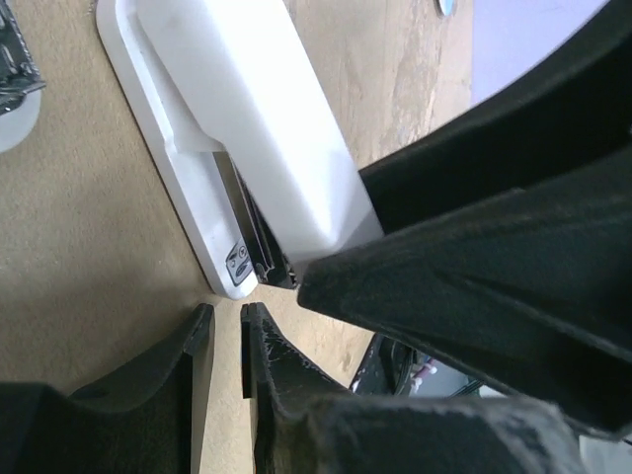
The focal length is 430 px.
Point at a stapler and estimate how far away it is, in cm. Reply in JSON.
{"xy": [207, 56], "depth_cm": 9.1}
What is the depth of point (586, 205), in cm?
7.8
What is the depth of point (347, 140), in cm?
24.1
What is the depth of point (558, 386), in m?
0.101
